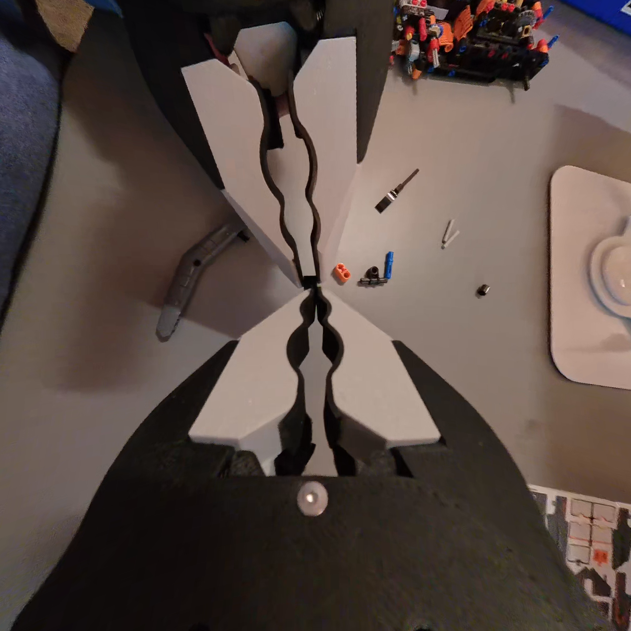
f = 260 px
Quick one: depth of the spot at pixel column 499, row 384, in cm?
That's 23.9 centimetres.

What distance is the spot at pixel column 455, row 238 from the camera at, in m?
It's roughly 0.250 metres from the lens.

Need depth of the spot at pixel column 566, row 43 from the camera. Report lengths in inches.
Around 12.2 inches.

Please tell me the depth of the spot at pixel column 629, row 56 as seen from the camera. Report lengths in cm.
Its depth is about 32.9 centimetres.

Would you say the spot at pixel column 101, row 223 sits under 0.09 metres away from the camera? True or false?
False

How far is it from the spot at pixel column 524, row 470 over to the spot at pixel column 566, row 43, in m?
Approximately 0.475 metres.

